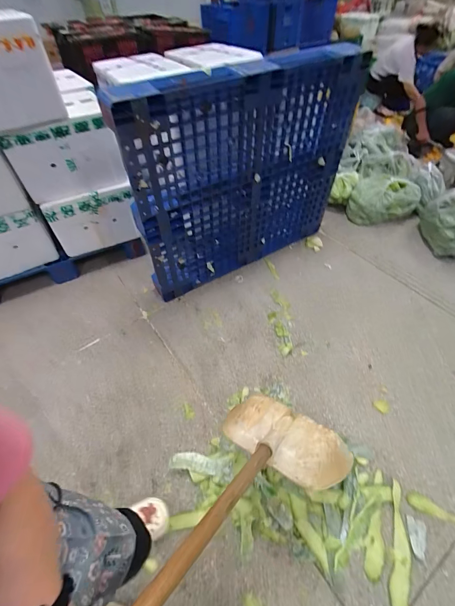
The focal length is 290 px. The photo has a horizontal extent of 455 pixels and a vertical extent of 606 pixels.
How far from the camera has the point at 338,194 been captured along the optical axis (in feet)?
6.69

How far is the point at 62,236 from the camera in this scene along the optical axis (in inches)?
60.50

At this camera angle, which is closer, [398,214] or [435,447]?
[435,447]

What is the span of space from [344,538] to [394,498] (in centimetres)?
22.6

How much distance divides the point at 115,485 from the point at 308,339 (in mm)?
1026

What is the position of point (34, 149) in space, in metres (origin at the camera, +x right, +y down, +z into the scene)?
(-0.823, -0.655, 1.236)

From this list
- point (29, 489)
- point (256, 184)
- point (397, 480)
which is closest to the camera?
point (29, 489)

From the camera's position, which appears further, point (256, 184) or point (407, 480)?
point (256, 184)

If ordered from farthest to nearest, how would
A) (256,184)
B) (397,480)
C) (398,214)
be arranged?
(398,214)
(256,184)
(397,480)

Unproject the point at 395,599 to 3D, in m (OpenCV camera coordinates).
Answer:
(0.496, 0.878, 0.859)

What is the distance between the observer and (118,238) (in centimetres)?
166.3

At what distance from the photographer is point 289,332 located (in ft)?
4.83

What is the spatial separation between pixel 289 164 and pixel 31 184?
1.23 meters

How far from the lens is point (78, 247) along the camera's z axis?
1607 mm

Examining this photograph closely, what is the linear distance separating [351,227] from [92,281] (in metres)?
1.77

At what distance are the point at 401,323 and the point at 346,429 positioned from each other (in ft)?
2.20

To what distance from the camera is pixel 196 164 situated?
1169 mm

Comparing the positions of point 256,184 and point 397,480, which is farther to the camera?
point 256,184

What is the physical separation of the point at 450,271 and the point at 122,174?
76.72 inches

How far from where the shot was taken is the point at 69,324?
155.1 cm

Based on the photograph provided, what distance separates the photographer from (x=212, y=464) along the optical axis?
1.09 m

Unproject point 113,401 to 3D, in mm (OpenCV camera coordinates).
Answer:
(-505, 437, 1289)

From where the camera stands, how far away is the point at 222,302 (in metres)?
1.62
